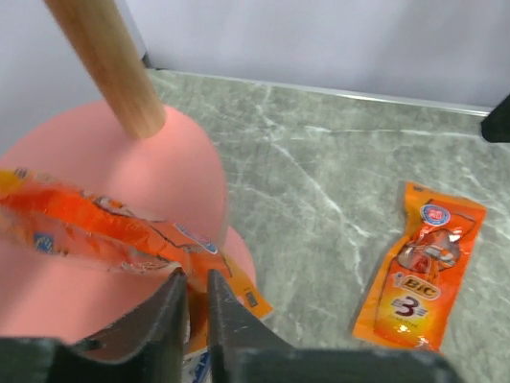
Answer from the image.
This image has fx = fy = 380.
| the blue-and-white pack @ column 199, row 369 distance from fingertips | 20.8 centimeters |
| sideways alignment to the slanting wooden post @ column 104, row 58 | Left 5.2 centimeters |
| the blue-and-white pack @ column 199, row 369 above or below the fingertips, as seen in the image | Below |
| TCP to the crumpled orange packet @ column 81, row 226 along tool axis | 2.9 centimeters |
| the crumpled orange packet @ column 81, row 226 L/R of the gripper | Left |
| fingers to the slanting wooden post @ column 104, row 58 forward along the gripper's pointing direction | 11.0 centimeters |
